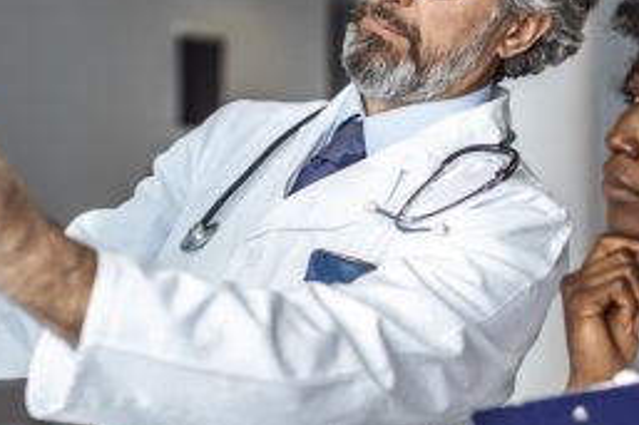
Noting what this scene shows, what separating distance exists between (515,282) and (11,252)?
0.48 m

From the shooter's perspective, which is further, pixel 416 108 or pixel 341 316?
pixel 416 108

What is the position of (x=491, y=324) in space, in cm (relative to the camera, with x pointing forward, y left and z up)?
(138, -13, -9)

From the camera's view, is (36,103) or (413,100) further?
(36,103)

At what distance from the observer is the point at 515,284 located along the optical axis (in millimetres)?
1429

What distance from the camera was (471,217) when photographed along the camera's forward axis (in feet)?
4.97

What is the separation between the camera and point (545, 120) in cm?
523

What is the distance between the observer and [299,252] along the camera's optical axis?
5.36 feet

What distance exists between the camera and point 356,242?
1600 millimetres

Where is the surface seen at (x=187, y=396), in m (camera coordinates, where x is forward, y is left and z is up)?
(1.18, 0.09, -0.12)

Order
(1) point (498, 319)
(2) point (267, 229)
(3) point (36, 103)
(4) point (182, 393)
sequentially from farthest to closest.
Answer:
(3) point (36, 103), (2) point (267, 229), (1) point (498, 319), (4) point (182, 393)

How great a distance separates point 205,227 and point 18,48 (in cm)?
611

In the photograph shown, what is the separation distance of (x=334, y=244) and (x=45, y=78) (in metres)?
6.37

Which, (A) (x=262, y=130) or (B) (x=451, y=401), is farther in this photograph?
(A) (x=262, y=130)

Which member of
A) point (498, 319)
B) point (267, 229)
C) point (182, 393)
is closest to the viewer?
point (182, 393)

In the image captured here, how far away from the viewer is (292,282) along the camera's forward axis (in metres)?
1.61

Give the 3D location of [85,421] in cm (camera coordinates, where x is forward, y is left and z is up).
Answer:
(121, 16, -14)

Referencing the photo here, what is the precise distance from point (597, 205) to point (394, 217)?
4.91 metres

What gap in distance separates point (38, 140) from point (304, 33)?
2075 mm

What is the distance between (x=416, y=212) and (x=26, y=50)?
250 inches

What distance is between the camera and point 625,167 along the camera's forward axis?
157cm

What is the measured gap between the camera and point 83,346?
3.76ft

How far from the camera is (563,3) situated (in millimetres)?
1752
